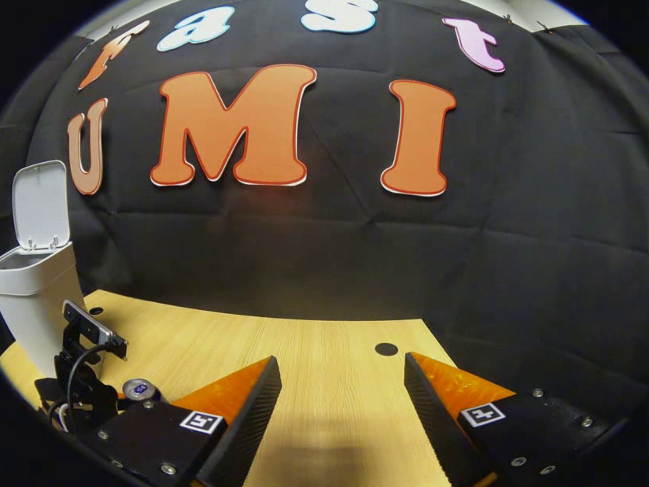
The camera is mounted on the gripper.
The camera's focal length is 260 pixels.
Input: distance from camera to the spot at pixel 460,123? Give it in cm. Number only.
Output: 44.5
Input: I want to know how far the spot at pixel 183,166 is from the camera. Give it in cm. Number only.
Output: 45.0
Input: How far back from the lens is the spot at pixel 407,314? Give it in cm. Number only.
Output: 64.5
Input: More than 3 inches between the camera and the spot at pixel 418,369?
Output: Yes.
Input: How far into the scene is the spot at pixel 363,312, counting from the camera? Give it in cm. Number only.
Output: 63.4
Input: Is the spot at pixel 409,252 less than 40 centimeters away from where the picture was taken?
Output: No.
